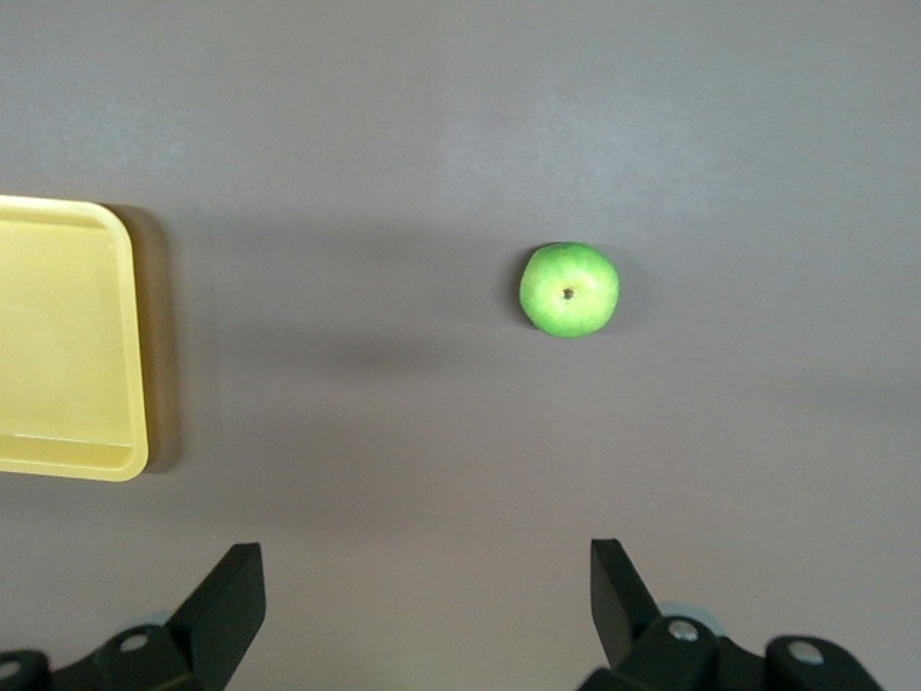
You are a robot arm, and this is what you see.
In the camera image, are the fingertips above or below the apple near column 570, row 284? Below.
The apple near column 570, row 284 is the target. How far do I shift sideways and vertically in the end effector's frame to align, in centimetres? 9.5 centimetres right / 7.7 centimetres up.
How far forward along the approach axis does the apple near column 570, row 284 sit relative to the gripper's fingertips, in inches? 10.7 inches.
